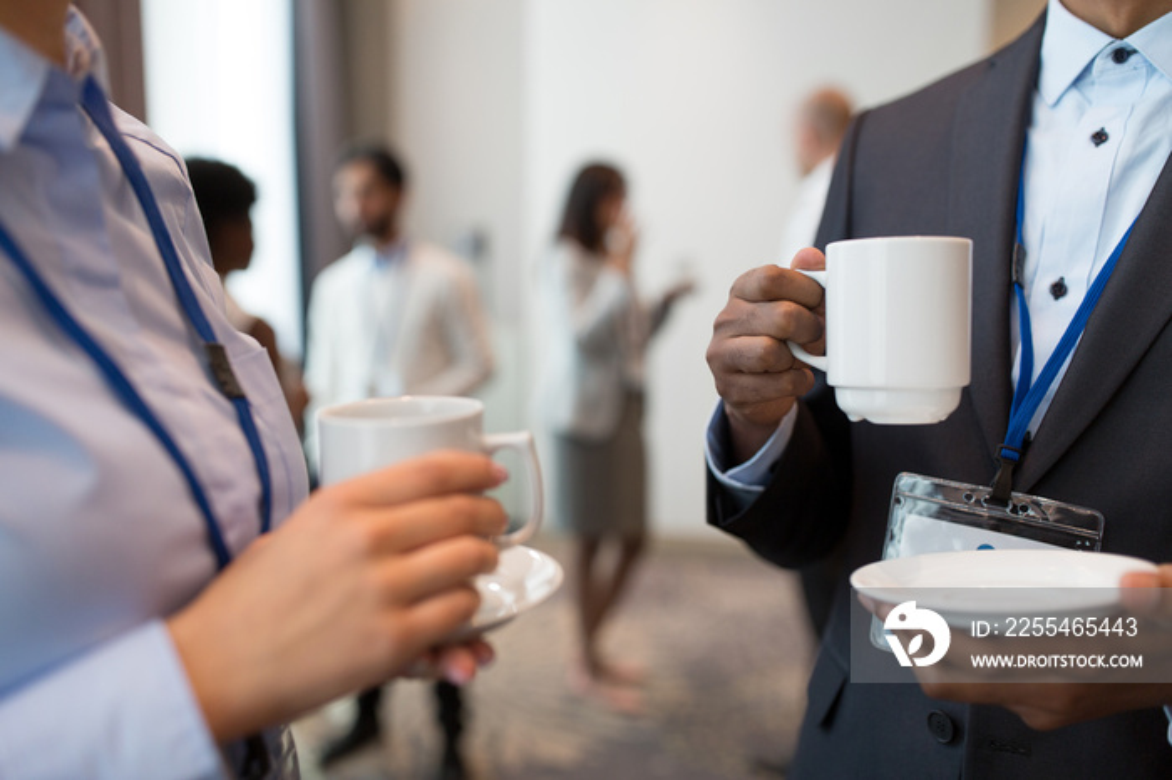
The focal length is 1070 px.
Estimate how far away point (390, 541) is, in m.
0.410
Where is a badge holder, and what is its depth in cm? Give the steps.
Pixel: (978, 524)
Endpoints: (888, 528), (1102, 518)
Apparent span = sqrt((1102 - 888)^2 + (528 - 518)^2) = 214 px
Physical span ≈ 12.1 cm
Depth = focal length * physical span / apparent span = 1070 * 12.1 / 214 = 60.5 cm
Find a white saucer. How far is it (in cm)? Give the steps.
Pixel: (1002, 579)
Endpoints: (851, 583), (1152, 569)
Apparent span = sqrt((1152 - 851)^2 + (583 - 569)^2) = 301 px
Physical span ≈ 14.2 cm
Depth = focal length * physical span / apparent span = 1070 * 14.2 / 301 = 50.5 cm
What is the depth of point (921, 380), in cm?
53.0
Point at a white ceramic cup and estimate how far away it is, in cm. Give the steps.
Pixel: (417, 437)
Endpoints: (317, 419), (539, 469)
Apparent span = sqrt((539 - 317)^2 + (469 - 419)^2) = 228 px
Physical span ≈ 9.6 cm
Depth = focal length * physical span / apparent span = 1070 * 9.6 / 228 = 45.1 cm
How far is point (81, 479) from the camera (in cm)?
41.3
